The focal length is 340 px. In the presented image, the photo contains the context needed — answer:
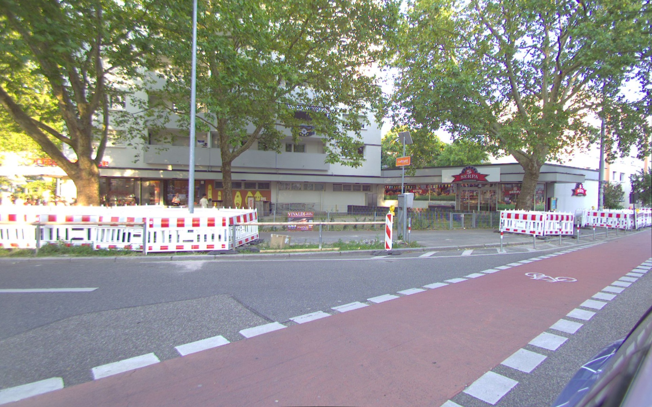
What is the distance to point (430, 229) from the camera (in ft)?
54.3

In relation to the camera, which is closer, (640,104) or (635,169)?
(640,104)

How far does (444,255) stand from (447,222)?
8688mm

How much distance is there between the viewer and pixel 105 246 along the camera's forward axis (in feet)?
29.5

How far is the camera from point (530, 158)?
70.9 ft

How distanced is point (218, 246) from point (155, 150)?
20527 millimetres

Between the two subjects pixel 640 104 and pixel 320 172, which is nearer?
pixel 640 104

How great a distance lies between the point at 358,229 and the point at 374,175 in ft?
49.3

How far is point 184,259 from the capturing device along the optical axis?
8.63 m

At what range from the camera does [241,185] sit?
28.9 m

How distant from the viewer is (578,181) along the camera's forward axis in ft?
93.4

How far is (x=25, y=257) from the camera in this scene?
811 cm

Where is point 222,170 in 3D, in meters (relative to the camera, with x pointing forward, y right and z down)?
(22.69, -6.69, -1.88)

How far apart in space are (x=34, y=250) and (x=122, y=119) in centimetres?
1558

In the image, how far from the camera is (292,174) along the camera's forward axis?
92.0 feet

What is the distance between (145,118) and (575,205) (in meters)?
35.5

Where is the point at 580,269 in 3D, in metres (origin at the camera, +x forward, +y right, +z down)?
(7.56, 5.81, 1.51)

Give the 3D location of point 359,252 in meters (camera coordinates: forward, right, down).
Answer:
(9.97, 1.12, 1.52)

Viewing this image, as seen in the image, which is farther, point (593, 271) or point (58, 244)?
point (58, 244)

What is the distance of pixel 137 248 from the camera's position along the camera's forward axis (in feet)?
36.0

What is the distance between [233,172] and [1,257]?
1892 cm

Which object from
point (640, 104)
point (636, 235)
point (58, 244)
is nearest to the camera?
point (58, 244)

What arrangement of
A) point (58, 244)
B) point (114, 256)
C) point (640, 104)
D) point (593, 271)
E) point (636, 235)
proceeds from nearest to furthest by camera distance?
point (593, 271), point (114, 256), point (58, 244), point (636, 235), point (640, 104)
